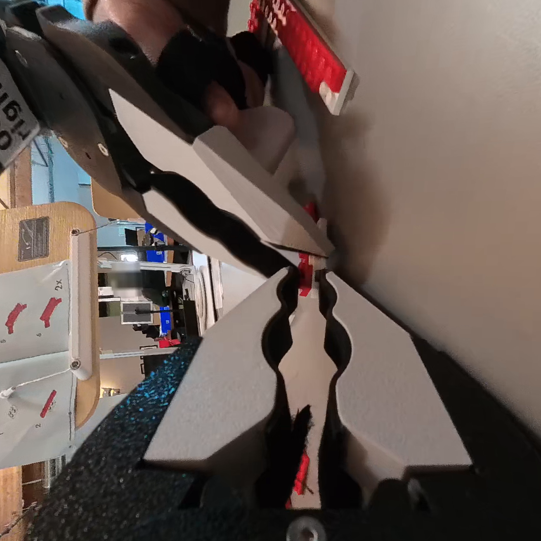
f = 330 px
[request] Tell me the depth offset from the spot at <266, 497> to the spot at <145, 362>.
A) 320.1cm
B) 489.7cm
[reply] A) 320.1cm
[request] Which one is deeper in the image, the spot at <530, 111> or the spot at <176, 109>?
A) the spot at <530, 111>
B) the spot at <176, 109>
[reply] B) the spot at <176, 109>
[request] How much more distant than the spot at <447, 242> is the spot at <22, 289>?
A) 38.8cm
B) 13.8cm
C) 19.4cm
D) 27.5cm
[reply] A) 38.8cm
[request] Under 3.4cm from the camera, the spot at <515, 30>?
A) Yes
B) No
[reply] B) No
